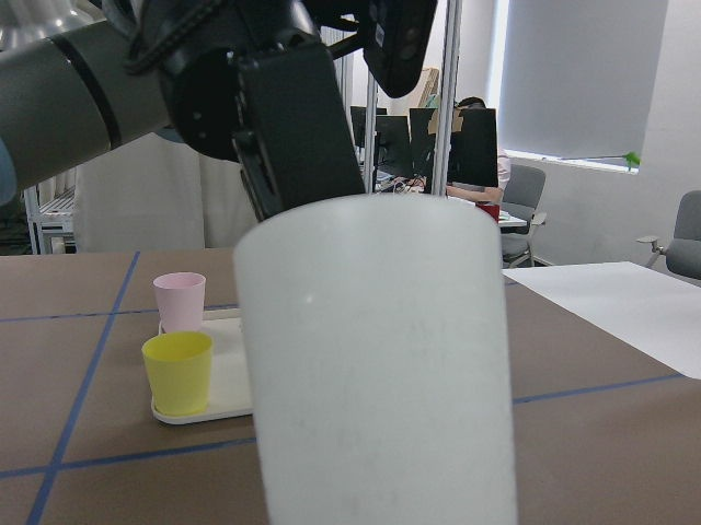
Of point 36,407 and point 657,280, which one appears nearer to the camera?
point 36,407

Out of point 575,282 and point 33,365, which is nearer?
point 33,365

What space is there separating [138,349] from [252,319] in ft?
2.23

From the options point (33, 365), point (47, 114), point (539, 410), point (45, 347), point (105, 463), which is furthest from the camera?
point (45, 347)

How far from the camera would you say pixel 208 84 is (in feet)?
0.65

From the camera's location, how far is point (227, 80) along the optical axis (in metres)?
0.20

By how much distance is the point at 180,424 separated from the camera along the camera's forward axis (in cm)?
57.5

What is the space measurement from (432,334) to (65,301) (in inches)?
37.64

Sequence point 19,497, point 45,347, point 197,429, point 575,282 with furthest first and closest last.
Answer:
1. point 575,282
2. point 45,347
3. point 197,429
4. point 19,497

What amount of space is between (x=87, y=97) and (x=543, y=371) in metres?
0.66

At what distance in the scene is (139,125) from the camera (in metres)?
0.28

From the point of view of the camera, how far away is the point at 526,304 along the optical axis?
3.188ft

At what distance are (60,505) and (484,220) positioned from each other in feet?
1.59

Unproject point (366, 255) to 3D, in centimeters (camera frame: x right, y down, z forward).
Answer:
(0.4, -0.1, 13.0)

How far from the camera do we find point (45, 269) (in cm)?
108.3

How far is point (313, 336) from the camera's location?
0.13m

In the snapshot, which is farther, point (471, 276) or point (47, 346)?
point (47, 346)

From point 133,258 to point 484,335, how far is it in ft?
3.87

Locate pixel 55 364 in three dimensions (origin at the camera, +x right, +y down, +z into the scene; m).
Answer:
(-0.410, 0.144, 0.699)

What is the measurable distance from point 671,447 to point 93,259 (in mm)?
1141

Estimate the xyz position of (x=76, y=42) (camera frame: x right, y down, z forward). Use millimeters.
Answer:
(-137, -109, 251)

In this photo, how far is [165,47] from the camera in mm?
194

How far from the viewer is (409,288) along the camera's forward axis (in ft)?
0.43
